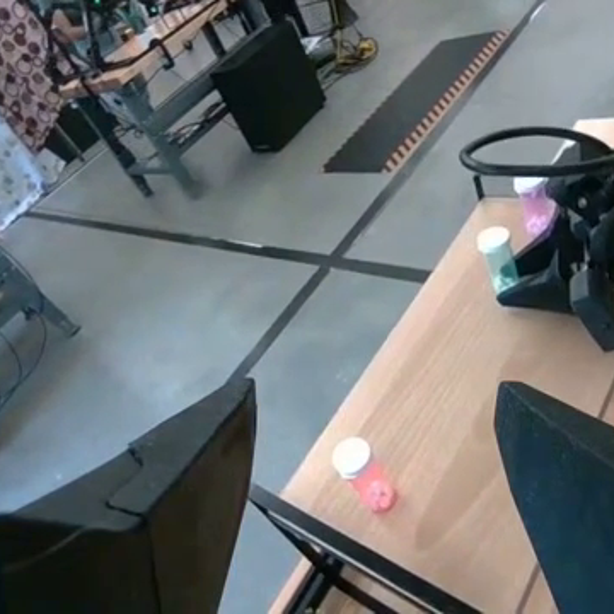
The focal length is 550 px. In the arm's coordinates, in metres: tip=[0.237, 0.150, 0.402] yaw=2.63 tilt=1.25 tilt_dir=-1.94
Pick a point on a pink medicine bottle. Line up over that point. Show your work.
Pink medicine bottle: at (357, 466)
Going straight down, the gripper lands: below the picture
Offset right in the picture: about -0.087 m
Offset up in the picture: about 0.141 m
Picture right, in the arm's axes = (cos(yaw), sin(yaw)) = (cos(2.63), sin(2.63)) = (-0.872, 0.490)
Picture up, in the arm's axes = (-sin(yaw), cos(yaw)) = (-0.490, -0.872)
Move = offset right * picture right + offset up * picture up = -0.087 * (-0.872, 0.490) + 0.141 * (-0.490, -0.872) = (0.007, -0.166) m
Goal = tip + move = (0.237, 0.150) + (0.007, -0.166) = (0.244, -0.016) m
Length of the move = sqrt(0.007^2 + (-0.166)^2) = 0.166 m
Lined up to begin with (within 0.02 m)? 0.166 >= 0.02, so no
